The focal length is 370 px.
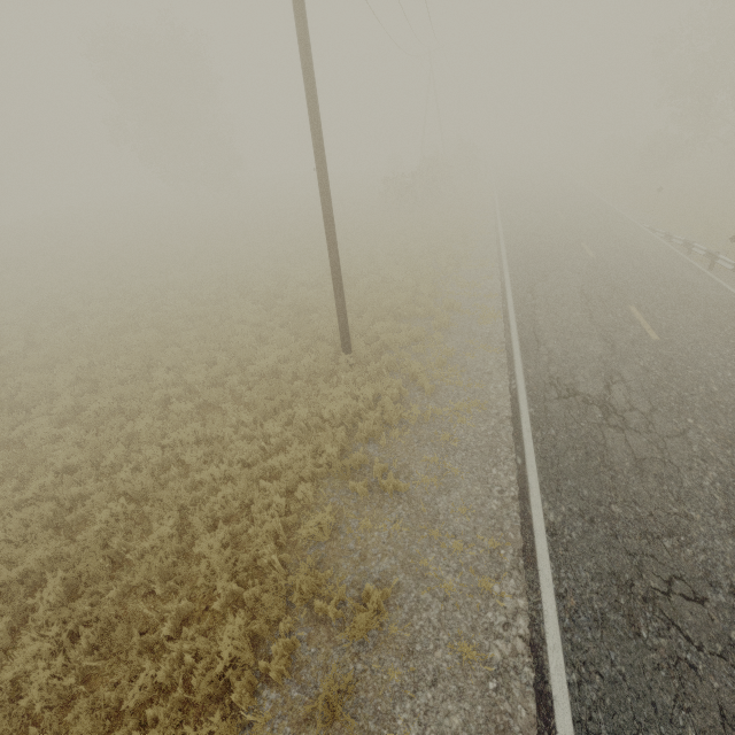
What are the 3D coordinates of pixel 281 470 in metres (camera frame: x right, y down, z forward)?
(-1.77, 2.13, 7.61)

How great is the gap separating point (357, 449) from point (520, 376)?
4.64 meters

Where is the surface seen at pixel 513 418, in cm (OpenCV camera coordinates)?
(327, 114, 821)

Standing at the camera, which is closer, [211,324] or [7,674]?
[7,674]

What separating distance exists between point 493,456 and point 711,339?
7.65 metres

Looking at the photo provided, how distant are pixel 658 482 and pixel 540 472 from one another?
187 cm

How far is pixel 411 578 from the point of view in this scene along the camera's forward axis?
5570 millimetres

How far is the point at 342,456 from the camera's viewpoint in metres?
7.87

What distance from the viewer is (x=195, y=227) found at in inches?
1095

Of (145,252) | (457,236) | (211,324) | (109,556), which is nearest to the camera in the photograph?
(109,556)

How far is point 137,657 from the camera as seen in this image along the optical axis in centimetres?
473

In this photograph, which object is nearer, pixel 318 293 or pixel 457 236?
pixel 318 293

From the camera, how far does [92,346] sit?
39.8ft

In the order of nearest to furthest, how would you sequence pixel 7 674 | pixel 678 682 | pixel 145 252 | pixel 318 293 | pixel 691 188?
pixel 678 682
pixel 7 674
pixel 318 293
pixel 145 252
pixel 691 188

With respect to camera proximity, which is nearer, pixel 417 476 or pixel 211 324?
pixel 417 476

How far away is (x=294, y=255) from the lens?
2017 cm

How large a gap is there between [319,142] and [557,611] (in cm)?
937

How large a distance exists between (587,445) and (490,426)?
6.06ft

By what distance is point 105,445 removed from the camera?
830 centimetres

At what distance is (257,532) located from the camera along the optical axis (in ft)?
20.7

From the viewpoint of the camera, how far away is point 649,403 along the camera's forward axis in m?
7.99

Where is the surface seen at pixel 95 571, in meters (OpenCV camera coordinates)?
(-4.24, 3.18, 5.74)
